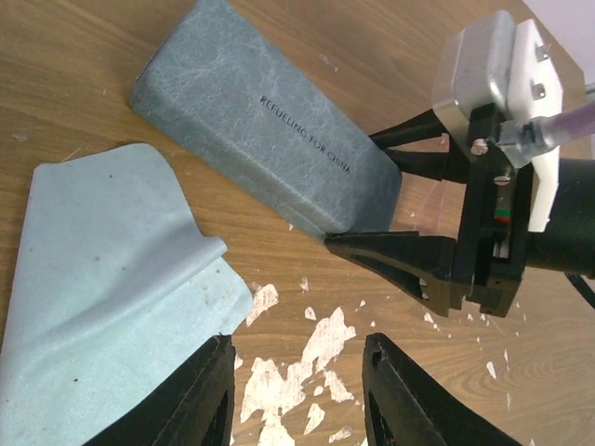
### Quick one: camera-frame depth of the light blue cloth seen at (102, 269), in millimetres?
154 millimetres.

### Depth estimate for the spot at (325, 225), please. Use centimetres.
20.8 centimetres.

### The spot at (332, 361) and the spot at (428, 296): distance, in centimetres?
7.7 centimetres.

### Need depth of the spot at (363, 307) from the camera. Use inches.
10.1 inches.

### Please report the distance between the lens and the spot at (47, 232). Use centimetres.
14.4 centimetres.

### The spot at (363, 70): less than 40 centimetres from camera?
Yes.

